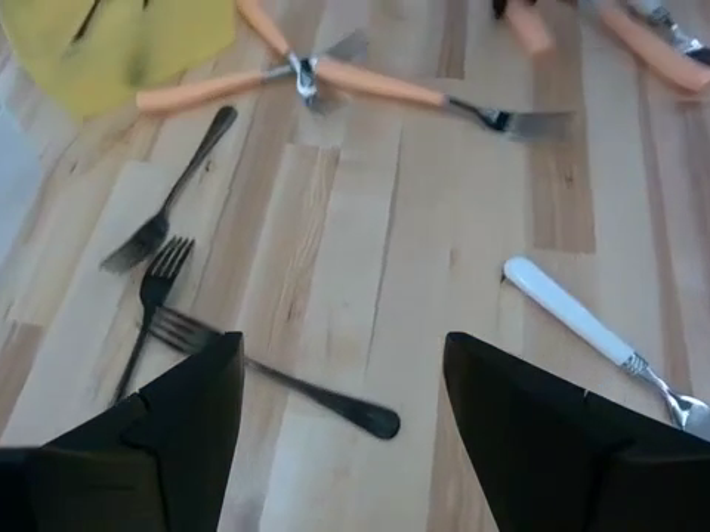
Prompt: Tool tip moves 0.2m along its heading. Still short of the white-handled fork near (599, 340) afterwards?
Response: no

Prompt: Relative to my gripper, is the white-handled fork near (599, 340) on the left or the right? Answer in a sentence.
Response: Relative to the end effector, the white-handled fork near (599, 340) falls on the right.

